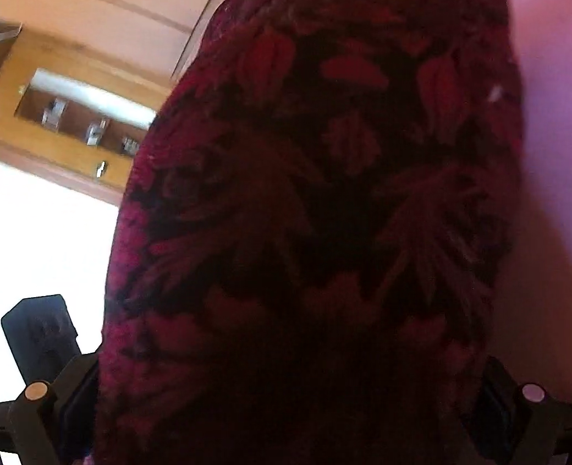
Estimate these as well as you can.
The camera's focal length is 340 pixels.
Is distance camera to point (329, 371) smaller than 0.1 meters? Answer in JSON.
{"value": true}
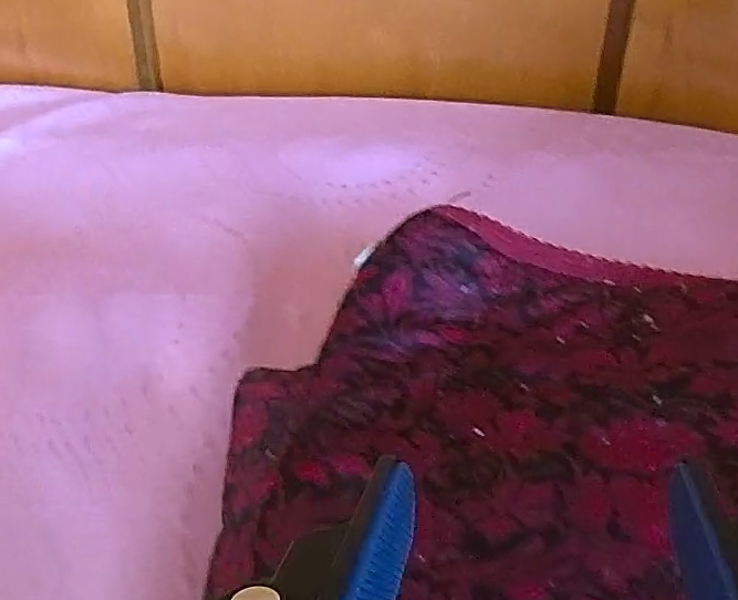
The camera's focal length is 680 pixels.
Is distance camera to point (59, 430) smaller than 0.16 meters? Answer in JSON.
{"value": false}
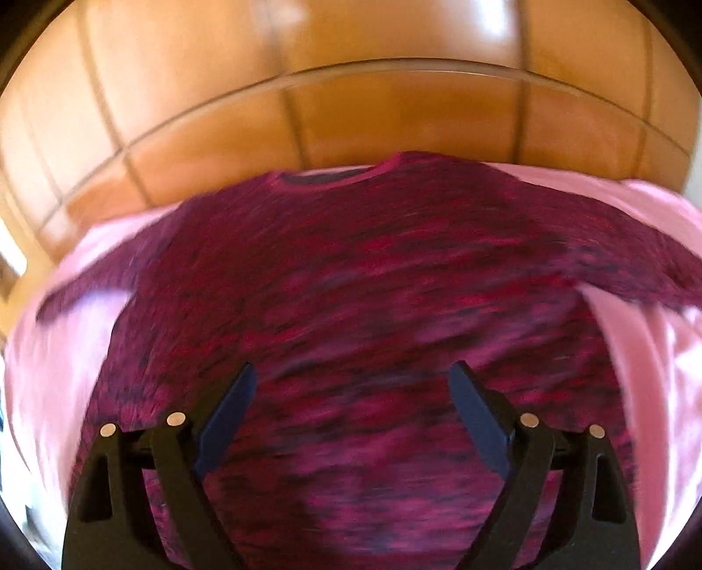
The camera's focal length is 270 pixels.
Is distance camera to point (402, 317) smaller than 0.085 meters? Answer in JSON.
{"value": false}
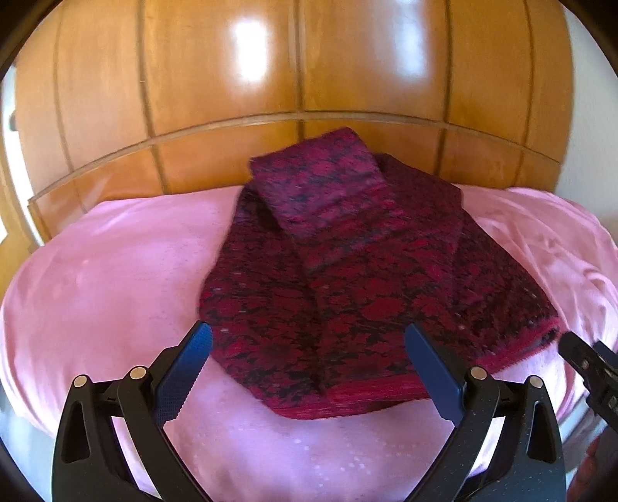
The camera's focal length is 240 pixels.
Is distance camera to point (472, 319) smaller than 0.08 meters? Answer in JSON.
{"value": false}
